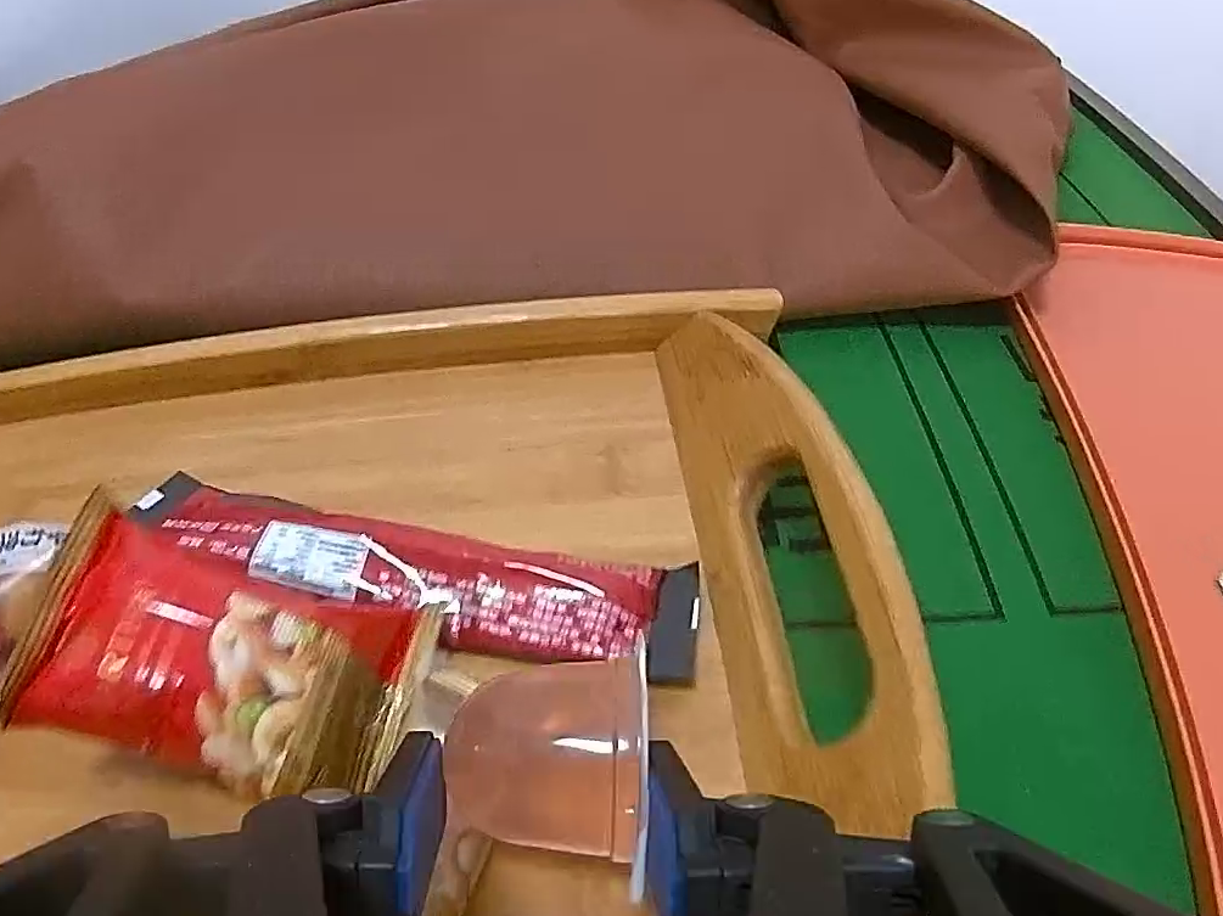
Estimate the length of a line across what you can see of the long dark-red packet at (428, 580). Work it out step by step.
True span ≈ 13.0 cm
Edges: (168, 534), (697, 628)
Span in pixels = √((697 − 168)² + (628 − 534)²) = 537 px
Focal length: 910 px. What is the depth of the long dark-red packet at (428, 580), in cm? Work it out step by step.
Depth = focal length × true span ÷ span in pixels = 910 × 13.0 ÷ 537 = 22.0 cm
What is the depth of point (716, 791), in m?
0.18
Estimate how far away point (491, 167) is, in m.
0.32
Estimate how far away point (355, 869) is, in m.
0.09
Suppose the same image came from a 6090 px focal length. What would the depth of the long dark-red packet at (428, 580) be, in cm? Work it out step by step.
Depth = focal length × true span ÷ span in pixels = 6090 × 13.0 ÷ 537 = 147.4 cm
